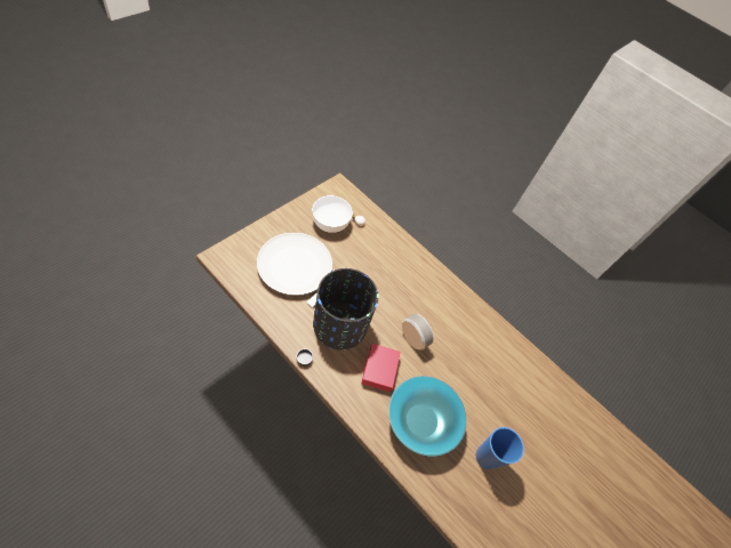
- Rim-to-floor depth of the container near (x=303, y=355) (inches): 0.5
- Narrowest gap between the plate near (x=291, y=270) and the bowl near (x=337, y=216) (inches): 1.3
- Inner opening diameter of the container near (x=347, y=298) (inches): 5.1
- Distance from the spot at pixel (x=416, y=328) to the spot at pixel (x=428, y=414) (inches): 7.8
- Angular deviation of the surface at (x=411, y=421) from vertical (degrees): 89
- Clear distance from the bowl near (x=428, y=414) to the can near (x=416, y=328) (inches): 2.9
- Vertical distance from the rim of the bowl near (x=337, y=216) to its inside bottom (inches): 2.1
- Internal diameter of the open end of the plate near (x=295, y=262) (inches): 7.4
